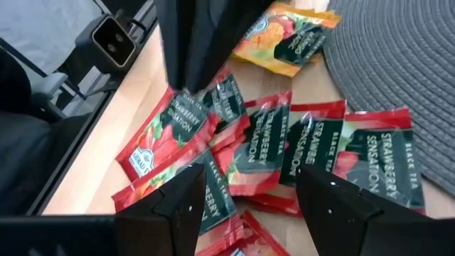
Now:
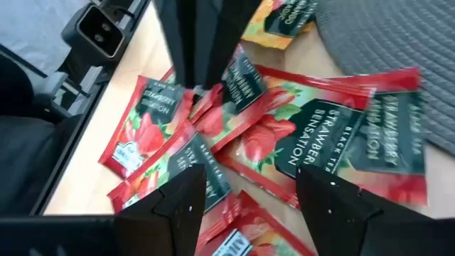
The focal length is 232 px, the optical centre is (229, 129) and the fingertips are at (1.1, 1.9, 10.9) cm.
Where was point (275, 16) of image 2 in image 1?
[285, 44]
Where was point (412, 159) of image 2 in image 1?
[410, 193]
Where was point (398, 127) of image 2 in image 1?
[394, 162]
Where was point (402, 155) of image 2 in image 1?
[400, 189]
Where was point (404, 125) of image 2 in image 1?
[400, 160]
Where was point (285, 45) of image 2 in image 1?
[293, 73]
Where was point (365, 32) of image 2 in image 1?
[368, 68]
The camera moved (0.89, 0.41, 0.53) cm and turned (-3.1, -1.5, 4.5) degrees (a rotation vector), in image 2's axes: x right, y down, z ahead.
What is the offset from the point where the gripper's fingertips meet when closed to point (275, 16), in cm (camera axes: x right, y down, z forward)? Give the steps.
In image 1: (285, 44)
Lens distortion: small
Without the rotation = (285, 44) rotated by (3.1, 1.5, -4.5) degrees = (285, 24)
Shift in x = 285 - 275 = 10 px
Pixels from centre = 285 - 229 = 56 px
Depth = (focal length · move right - pixels from centre · move ahead) / shift = (232 · 0.89 - 56 · 0.53) / 10 = (206.48 - 29.68) / 10 = 176.8 / 10 = 17.7 cm
Right of the camera = (x - centre x) · depth / focal length = (275 - 229) · 17.7 / 232 = 3.5 cm
Down from the camera = (y - centre y) · depth / focal length = (16 - 129) · 17.7 / 232 = -8.6 cm
From the fingertips = (right, down, depth) - fingertips = (3.5, -8.6, 17.7) - (1.1, 1.9, 10.9) = (2.4, -10.5, 6.8) cm
Would the fingertips close on that exact spot? no
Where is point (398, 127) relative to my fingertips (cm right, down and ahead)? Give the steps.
In image 1: (394, 162)
Lens distortion: small, but there's too little parallax to triangulate reliably
Estimated depth ≈ 9.9 cm
Right of the camera = (x - centre x) · depth / focal length = (398 - 229) · 9.9 / 232 = 7.2 cm
Down from the camera = (y - centre y) · depth / focal length = (127 - 129) · 9.9 / 232 = -0.1 cm
From the fingertips = (right, down, depth) - fingertips = (7.2, -0.1, 9.9) - (1.1, 1.9, 10.9) = (6.1, -2.0, -1.0) cm
Would the fingertips close on that exact spot? no
